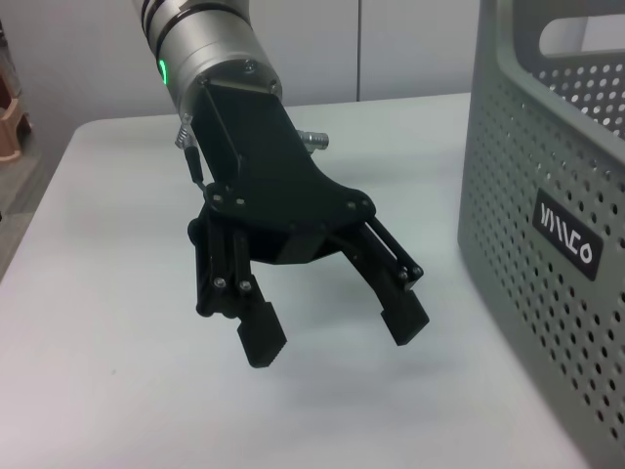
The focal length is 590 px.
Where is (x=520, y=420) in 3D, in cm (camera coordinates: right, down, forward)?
(10.9, 9.8, 32.0)

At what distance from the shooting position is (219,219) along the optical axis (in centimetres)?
24.7

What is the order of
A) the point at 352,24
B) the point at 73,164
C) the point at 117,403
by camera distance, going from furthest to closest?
the point at 352,24 → the point at 73,164 → the point at 117,403

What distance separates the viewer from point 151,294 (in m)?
0.42

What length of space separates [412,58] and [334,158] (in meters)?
0.22

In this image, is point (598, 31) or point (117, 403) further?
point (598, 31)

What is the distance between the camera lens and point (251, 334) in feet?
0.76

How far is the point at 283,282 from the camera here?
42.4 cm

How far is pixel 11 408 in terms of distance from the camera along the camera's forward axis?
0.33 metres

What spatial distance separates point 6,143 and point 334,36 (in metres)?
1.80

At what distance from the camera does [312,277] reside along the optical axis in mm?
428

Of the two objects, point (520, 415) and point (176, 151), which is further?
point (176, 151)

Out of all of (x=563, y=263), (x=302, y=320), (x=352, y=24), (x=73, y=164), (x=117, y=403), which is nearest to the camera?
(x=563, y=263)

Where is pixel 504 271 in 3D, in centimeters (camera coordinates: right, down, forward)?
(11.1, 2.0, 35.6)

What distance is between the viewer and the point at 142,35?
2.196 ft

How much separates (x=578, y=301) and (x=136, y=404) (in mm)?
240

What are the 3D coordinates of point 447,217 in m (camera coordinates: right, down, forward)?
(0.107, -0.017, 0.492)

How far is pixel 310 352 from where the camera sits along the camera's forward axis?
0.37 meters

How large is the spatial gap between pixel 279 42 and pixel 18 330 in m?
0.45

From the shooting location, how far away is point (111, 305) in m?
0.41

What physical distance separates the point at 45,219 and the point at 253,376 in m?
0.26

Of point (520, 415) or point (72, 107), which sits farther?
point (72, 107)

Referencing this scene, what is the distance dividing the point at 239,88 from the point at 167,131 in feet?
1.24
